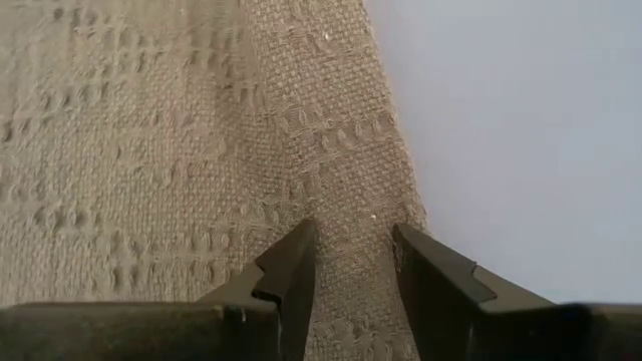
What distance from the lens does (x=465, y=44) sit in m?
0.125

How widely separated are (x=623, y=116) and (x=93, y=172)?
200 mm

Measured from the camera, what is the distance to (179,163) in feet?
0.378

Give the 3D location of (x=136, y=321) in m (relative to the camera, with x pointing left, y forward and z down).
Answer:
(0.020, 0.035, 0.015)

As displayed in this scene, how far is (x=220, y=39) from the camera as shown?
120 mm

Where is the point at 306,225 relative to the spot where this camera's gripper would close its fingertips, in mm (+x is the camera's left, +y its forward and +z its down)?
(16, -9, -5)

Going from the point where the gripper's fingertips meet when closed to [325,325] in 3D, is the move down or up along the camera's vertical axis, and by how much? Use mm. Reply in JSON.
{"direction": "down", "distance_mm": 28}

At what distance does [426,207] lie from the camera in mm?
112

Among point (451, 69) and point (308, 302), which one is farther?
point (451, 69)

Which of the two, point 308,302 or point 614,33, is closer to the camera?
point 308,302

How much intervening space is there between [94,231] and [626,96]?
20.6 centimetres

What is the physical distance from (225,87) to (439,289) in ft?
0.318

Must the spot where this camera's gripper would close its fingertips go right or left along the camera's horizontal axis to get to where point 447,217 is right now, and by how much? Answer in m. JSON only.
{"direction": "right", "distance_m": 0.033}

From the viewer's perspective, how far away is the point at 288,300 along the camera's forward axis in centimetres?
6.2

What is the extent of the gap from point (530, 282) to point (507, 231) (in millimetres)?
19

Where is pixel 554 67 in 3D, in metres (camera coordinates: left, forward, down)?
(-0.092, 0.127, -0.046)

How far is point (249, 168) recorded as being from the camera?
115mm

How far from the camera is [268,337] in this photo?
0.050 meters

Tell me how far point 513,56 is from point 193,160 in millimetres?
129

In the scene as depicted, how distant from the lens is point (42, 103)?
4.44 inches

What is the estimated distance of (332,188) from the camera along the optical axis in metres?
0.108

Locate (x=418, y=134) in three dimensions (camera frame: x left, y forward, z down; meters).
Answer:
(-0.035, 0.117, -0.017)

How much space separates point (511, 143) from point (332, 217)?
7.3 cm

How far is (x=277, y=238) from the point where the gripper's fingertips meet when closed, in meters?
0.026
